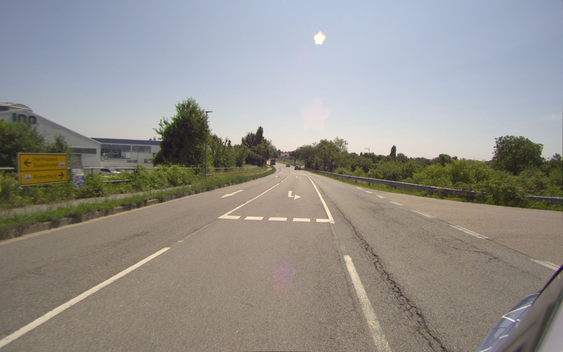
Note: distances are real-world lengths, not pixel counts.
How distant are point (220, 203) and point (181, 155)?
14.4m

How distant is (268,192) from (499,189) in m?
11.5

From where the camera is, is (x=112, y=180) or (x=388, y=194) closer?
(x=112, y=180)

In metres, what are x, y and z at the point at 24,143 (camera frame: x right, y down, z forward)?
(-17.34, -1.91, 19.94)

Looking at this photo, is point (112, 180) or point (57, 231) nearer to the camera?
point (57, 231)

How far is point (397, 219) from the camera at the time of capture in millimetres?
8554

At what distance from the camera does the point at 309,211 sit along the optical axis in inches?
382

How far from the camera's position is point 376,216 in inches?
360

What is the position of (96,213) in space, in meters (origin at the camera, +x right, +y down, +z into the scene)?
(-5.19, 1.13, 8.35)

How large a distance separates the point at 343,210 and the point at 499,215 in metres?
5.40

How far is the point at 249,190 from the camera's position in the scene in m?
17.7

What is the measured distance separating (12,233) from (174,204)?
17.2 ft

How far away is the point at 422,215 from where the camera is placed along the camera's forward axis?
944 cm

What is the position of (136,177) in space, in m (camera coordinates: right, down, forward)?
(-7.37, 0.23, 15.20)

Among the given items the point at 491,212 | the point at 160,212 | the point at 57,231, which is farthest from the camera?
the point at 491,212

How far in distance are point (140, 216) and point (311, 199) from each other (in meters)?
7.38

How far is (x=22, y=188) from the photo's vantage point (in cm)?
891

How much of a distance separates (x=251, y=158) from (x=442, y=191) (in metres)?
64.5

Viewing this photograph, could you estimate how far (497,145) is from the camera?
7034cm

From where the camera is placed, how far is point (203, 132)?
2646 cm

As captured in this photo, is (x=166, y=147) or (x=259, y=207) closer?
(x=259, y=207)

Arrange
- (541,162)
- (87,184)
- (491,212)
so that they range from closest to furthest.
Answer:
(491,212) → (87,184) → (541,162)

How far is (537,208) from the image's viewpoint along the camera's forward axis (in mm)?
12299
